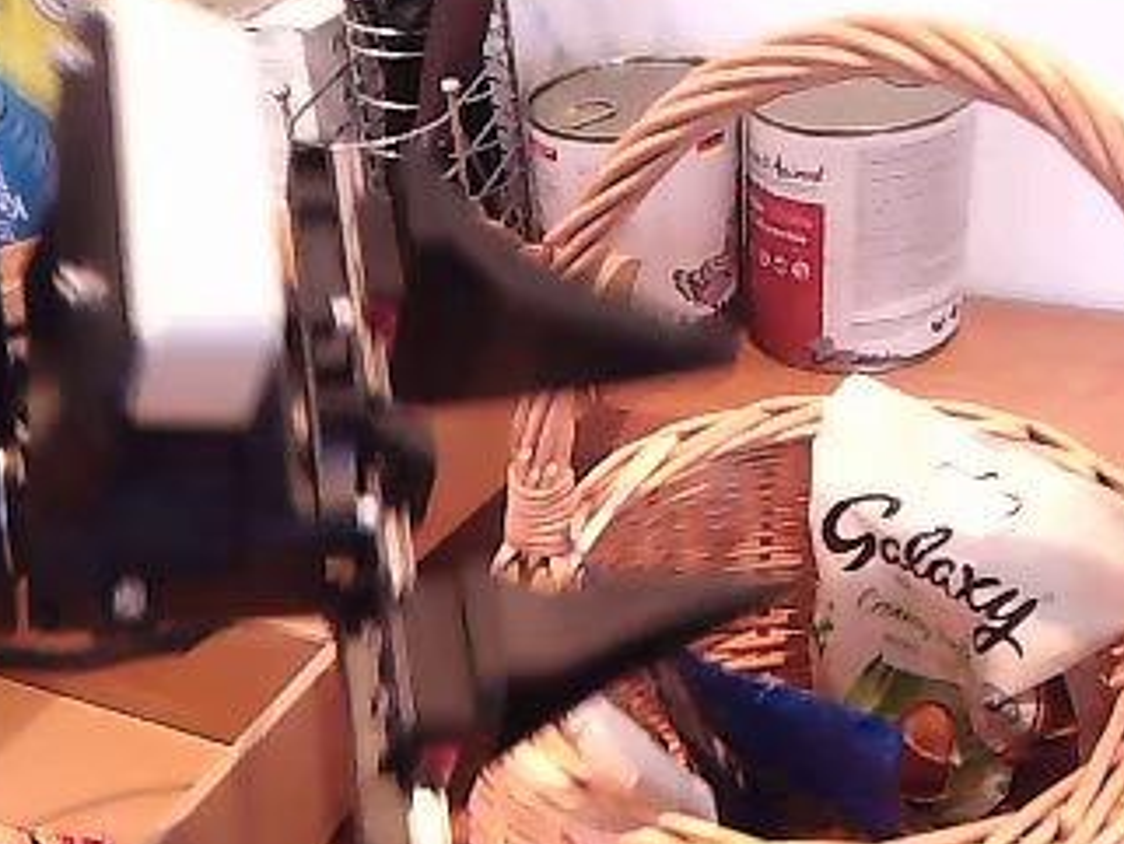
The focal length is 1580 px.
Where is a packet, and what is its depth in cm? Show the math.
Location: (982, 569)
Edge pixels: (812, 542), (1087, 697)
Apparent size = √((1087 − 812)² + (697 − 542)²) = 316 px
Real size ≈ 9.2 cm
Distance = focal length × real size / apparent size = 1580 × 9.2 / 316 = 46.0 cm
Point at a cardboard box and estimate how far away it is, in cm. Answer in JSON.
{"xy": [64, 761], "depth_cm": 59.2}
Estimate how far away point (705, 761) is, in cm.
39.2
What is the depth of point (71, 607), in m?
0.301
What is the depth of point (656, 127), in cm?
37.7
